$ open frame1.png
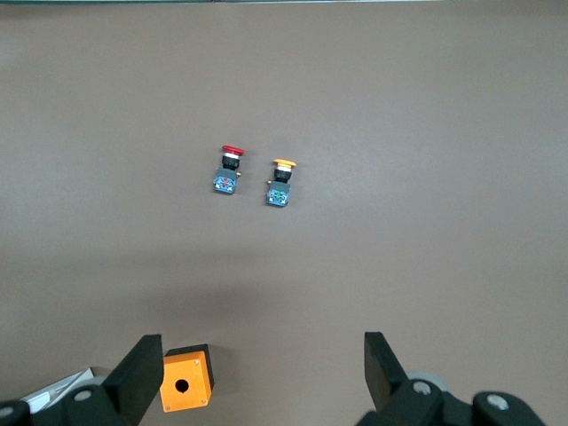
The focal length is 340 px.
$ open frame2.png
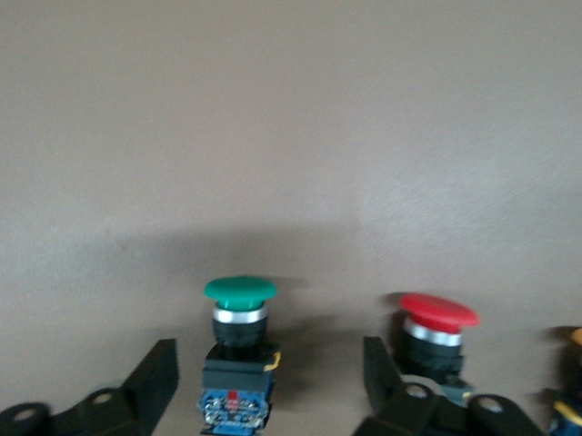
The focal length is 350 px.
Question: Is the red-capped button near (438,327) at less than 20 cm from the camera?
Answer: Yes.

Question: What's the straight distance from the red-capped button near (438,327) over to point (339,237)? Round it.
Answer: About 7 cm.

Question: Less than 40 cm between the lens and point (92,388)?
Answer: Yes.

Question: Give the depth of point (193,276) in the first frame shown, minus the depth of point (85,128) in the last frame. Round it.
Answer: 39 cm.

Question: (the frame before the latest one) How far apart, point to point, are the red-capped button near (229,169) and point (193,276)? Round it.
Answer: About 20 cm.

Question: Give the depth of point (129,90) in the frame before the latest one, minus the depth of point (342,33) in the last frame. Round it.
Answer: 39 cm.

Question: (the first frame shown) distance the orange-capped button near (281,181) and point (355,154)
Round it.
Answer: About 14 cm.

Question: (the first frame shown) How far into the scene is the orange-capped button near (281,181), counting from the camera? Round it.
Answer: About 58 cm.

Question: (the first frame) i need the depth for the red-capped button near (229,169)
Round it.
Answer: About 58 cm.

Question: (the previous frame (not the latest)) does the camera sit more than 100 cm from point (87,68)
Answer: No.

